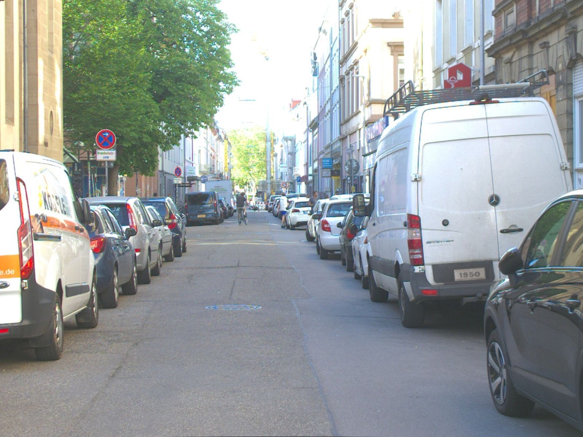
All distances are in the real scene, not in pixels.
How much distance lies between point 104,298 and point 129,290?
299cm

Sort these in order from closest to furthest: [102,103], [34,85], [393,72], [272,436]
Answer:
1. [272,436]
2. [34,85]
3. [102,103]
4. [393,72]

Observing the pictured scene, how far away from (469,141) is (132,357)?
4.64 metres

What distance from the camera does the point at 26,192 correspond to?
35.5 feet

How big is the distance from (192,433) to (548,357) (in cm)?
231

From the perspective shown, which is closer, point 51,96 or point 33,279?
point 33,279

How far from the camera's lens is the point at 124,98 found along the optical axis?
42.2 metres

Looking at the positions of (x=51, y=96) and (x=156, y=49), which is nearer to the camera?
(x=51, y=96)

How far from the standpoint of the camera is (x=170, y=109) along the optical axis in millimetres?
52339

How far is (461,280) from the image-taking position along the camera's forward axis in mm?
13898

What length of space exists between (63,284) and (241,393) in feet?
7.98

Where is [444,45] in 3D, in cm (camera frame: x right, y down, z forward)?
(477, -537, 3899)

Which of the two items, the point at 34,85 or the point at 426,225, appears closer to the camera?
the point at 426,225

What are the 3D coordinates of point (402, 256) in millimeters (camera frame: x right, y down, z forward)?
(1387, 469, 15675)

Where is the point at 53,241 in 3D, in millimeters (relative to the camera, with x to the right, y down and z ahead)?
(-2159, 210, 11276)

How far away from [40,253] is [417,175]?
496 centimetres

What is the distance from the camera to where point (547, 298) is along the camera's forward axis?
755cm

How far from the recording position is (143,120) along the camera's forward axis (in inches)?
1767

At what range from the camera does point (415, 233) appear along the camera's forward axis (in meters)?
14.2

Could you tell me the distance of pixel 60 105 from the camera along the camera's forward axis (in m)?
38.4

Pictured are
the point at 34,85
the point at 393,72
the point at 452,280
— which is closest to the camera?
the point at 452,280

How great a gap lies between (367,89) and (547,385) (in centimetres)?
6038

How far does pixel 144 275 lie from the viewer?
1969 centimetres
